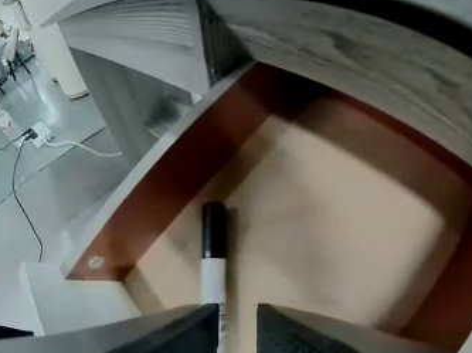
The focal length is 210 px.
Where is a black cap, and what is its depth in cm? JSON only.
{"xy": [214, 211], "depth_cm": 14.7}
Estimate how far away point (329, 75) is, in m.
0.09
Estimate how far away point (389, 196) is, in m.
0.13
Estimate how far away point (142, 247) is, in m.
0.16
